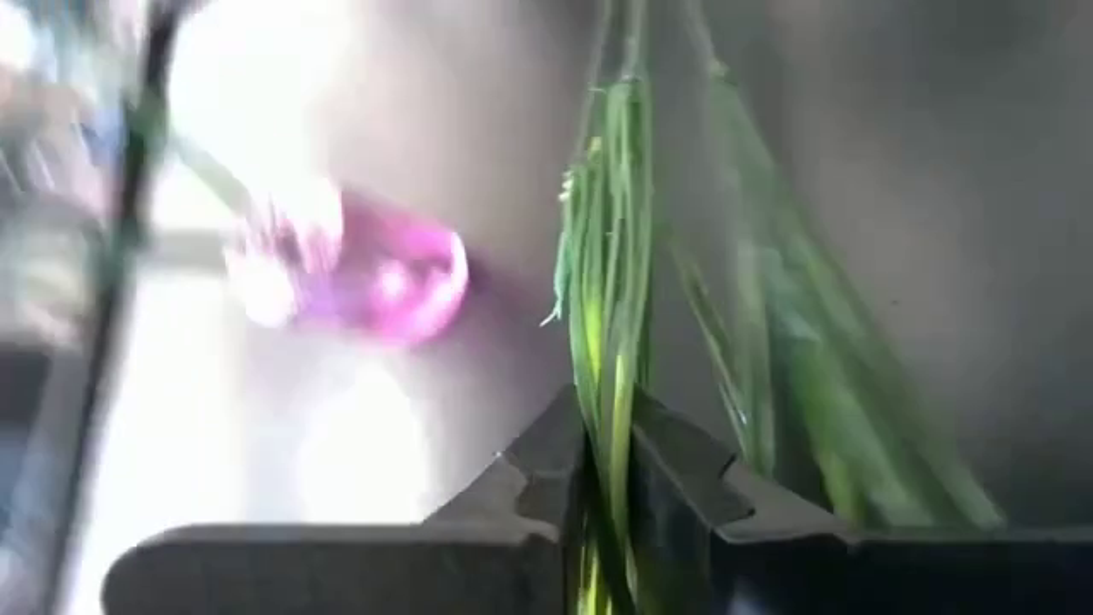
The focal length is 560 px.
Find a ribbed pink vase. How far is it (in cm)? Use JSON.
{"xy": [344, 263], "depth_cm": 20.3}
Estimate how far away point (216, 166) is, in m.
0.426
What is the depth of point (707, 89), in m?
0.200
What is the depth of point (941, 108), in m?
0.156
